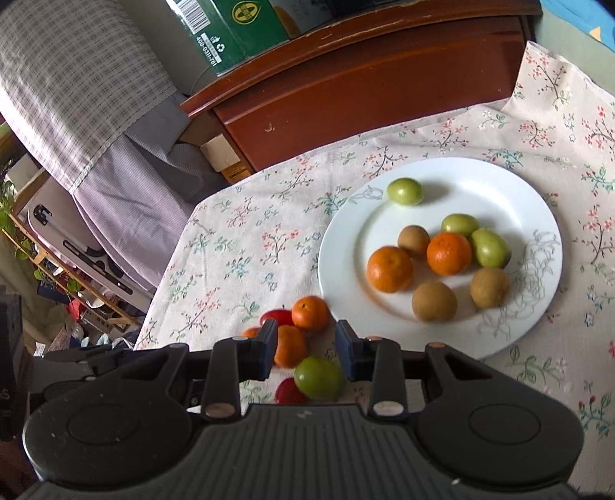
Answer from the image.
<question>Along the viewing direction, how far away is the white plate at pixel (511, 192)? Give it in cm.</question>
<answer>roughly 19.7 centimeters</answer>
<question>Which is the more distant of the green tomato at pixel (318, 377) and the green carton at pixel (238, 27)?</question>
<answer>the green carton</answer>
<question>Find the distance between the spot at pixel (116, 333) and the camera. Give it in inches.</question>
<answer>roughly 37.7 inches</answer>
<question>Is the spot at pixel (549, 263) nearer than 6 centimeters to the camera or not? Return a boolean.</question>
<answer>false</answer>
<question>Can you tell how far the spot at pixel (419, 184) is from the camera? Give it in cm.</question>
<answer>roughly 23.9 centimeters</answer>
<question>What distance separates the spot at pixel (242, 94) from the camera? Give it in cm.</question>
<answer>roughly 32.4 centimeters</answer>
